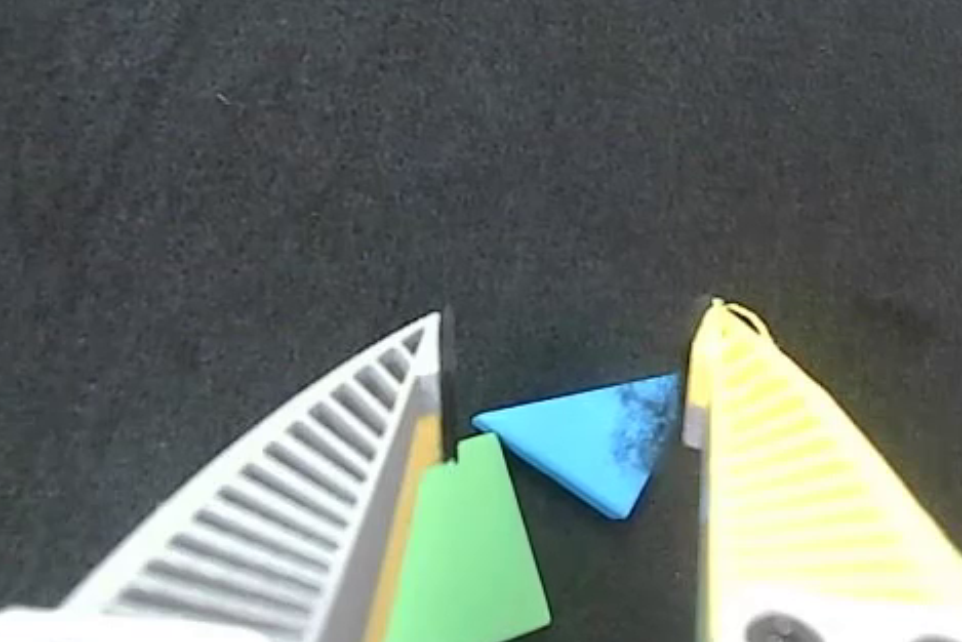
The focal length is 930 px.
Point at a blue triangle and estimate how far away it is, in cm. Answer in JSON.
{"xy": [587, 442], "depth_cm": 18.0}
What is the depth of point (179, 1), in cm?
20.0
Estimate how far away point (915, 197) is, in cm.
22.2
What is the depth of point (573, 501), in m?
0.182
